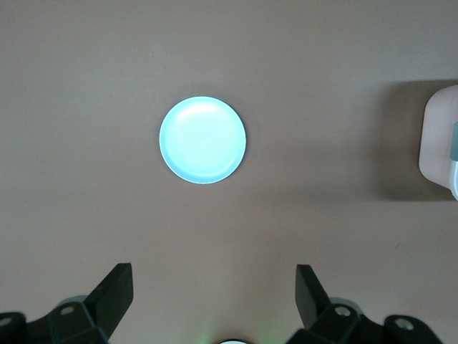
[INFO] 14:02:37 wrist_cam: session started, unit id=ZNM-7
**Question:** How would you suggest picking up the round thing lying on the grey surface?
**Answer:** Grip it gently by the rim.

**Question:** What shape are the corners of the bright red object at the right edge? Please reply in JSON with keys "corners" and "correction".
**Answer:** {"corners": "rounded", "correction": "The object at the right edge is white with a teal part, not bright red."}

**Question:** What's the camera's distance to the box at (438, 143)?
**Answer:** Looking through the camera, the box at (438, 143) is about 20.2 in away.

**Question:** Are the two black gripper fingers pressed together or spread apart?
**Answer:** The two fingers are spread apart.

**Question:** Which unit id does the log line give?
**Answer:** The log line gives the unit id ZNM-7.

